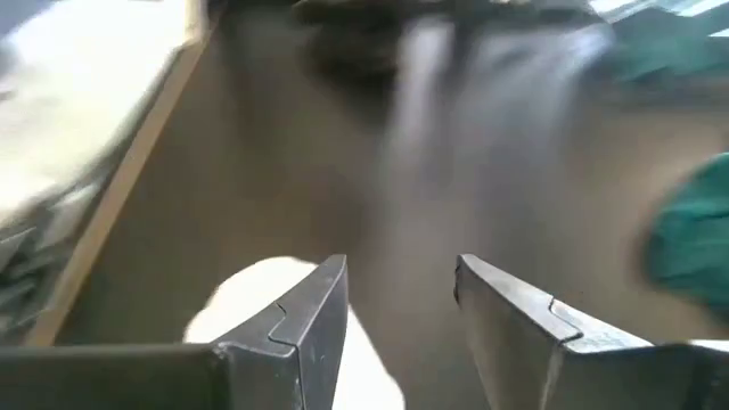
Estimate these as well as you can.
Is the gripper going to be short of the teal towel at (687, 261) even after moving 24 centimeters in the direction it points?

No.

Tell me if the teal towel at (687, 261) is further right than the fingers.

Yes.

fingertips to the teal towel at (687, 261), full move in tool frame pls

Right: 21.2 centimeters, down: 7.2 centimeters, forward: 13.3 centimeters.

